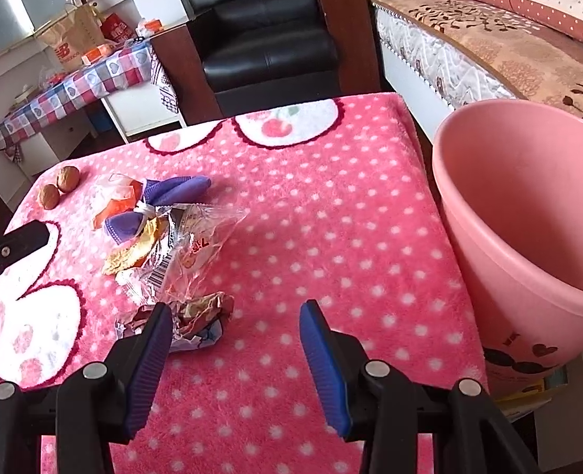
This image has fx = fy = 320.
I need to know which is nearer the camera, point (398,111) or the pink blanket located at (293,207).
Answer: the pink blanket located at (293,207)
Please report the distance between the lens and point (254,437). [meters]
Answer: 0.138 m
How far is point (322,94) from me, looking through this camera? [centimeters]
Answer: 127.6 cm
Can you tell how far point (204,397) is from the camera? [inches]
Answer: 6.2 in
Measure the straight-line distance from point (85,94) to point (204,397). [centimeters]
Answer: 166.7 cm
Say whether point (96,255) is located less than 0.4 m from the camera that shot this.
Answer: yes
